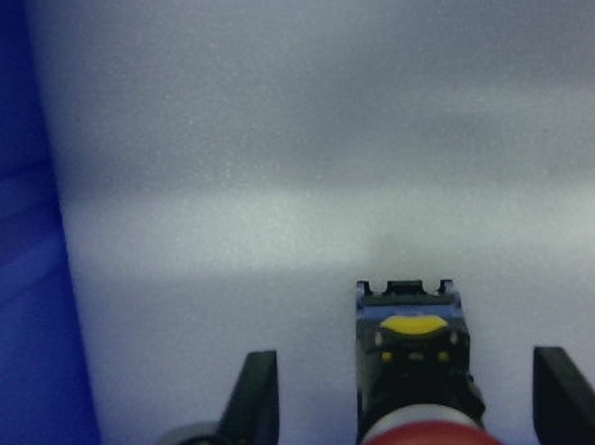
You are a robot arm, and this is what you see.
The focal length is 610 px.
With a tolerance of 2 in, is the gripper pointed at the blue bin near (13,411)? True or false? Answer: false
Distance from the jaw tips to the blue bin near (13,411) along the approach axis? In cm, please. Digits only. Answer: 1.5
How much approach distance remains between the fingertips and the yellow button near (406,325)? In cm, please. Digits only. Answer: 1.2
